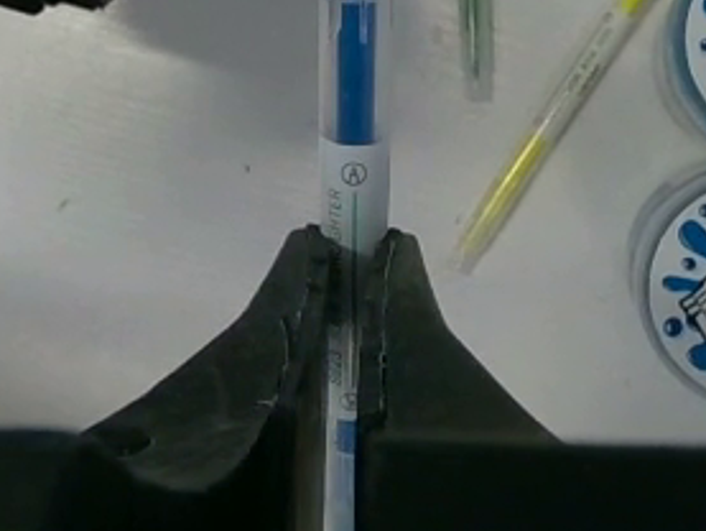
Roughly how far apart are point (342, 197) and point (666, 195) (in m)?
0.212

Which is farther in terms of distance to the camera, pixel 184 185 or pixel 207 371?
pixel 184 185

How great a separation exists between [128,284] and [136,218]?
0.024 metres

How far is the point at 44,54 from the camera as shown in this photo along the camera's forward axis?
36.5 cm

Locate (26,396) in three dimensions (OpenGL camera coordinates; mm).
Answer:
(-120, -47, -383)

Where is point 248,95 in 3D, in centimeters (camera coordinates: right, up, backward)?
(-3.7, 6.0, -34.9)

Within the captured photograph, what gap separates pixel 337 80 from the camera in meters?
0.127

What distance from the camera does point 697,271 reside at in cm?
25.5

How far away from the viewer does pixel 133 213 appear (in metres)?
0.364

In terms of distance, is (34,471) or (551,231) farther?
(551,231)

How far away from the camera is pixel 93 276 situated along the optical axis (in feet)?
1.216

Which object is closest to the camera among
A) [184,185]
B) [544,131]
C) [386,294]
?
[386,294]

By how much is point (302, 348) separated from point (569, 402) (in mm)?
251

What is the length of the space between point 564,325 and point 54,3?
0.188 m

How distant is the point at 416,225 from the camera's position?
340 millimetres

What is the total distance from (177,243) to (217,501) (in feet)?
1.040

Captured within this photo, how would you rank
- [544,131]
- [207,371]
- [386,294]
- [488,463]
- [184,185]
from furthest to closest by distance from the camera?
[184,185] → [544,131] → [386,294] → [207,371] → [488,463]

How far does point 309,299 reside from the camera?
0.114 metres

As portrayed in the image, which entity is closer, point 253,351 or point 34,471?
point 34,471

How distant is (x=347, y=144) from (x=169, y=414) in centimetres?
5.6

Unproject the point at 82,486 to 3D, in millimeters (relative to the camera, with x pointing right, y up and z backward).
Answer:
(-10, -8, -40)

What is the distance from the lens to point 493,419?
0.082 metres

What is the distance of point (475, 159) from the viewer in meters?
0.333
